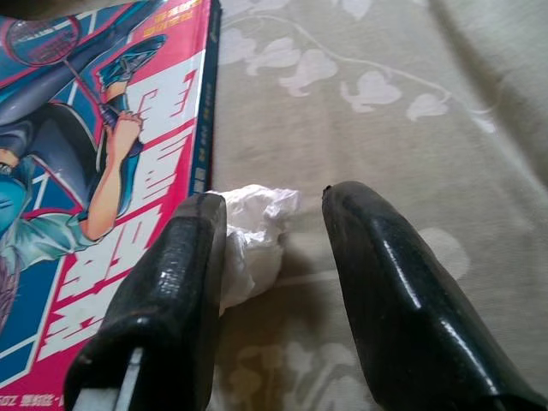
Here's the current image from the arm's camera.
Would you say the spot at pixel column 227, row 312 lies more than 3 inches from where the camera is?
Yes
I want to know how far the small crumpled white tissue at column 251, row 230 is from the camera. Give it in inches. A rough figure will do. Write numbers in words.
Five inches
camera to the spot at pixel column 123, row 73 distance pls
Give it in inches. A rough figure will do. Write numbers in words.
Seven inches
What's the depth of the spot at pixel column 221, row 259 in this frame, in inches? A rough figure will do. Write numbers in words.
Four inches
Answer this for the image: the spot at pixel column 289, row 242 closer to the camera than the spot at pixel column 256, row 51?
Yes
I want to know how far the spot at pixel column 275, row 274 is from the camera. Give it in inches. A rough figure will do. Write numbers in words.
Five inches
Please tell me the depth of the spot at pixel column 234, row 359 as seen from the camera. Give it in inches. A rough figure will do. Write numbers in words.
Four inches
